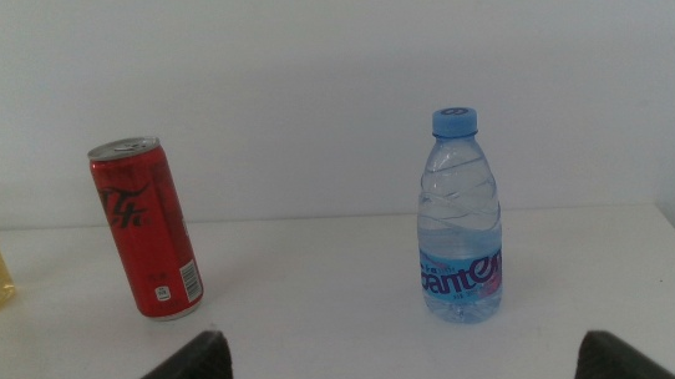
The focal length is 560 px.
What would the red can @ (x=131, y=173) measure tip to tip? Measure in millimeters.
156 mm
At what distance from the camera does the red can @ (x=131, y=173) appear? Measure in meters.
0.424 m
